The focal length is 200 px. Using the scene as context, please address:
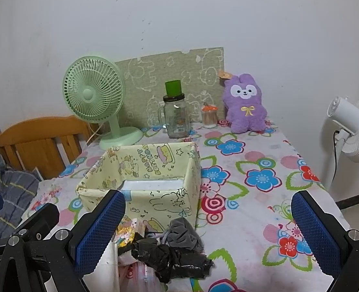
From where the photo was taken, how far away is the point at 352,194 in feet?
2.99

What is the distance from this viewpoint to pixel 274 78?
0.68 meters

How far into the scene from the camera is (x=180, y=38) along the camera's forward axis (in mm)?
654

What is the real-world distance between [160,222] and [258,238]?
0.16 meters

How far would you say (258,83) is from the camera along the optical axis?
2.278 ft

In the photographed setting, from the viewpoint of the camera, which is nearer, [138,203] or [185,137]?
[138,203]

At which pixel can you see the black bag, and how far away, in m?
(171, 261), 0.223 m

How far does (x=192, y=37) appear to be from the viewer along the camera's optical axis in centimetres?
64.9

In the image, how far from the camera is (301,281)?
183 millimetres

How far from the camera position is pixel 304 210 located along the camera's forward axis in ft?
0.27

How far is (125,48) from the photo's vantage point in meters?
0.69

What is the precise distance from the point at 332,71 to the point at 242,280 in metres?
0.85

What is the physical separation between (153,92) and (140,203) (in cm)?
55.4

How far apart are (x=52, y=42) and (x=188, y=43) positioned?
24.91 inches

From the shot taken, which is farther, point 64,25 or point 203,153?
point 64,25

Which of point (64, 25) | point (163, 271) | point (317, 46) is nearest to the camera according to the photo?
point (163, 271)

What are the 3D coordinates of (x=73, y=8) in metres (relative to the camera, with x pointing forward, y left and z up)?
(0.617, 0.484, 0.562)

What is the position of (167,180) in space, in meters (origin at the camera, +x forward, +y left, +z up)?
(0.439, 0.027, -0.076)
